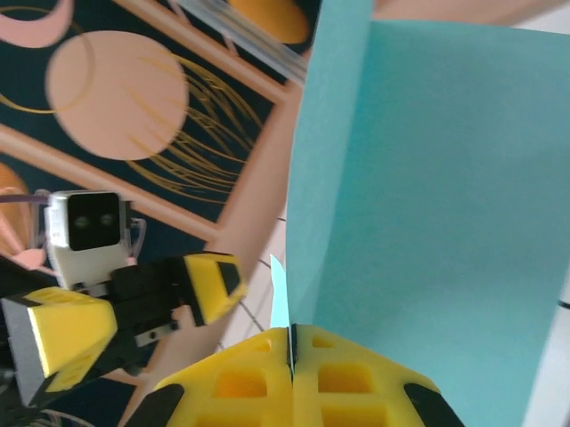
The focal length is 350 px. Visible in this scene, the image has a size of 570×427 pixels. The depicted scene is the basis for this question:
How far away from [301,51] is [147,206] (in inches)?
18.37

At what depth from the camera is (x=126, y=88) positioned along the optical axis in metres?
0.702

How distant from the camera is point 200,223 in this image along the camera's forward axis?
77.1cm

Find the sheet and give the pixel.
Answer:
(427, 205)

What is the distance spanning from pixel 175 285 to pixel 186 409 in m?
0.256

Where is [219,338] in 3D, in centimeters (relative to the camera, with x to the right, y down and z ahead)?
(-14.6, 27.1, 78.4)

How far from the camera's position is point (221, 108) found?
0.767m

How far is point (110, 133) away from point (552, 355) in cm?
75.0

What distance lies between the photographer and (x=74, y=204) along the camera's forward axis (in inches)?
9.64

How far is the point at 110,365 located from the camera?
0.784ft

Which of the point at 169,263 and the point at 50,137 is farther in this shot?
the point at 50,137

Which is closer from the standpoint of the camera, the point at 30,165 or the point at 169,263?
the point at 169,263

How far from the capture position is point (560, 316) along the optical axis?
0.800 feet

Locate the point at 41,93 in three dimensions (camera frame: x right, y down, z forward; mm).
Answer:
(-455, -231, 650)

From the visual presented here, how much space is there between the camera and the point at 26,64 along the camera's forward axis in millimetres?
639

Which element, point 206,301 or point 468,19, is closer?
point 206,301

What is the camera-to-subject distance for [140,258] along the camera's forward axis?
0.737 meters

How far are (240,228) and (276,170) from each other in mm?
157
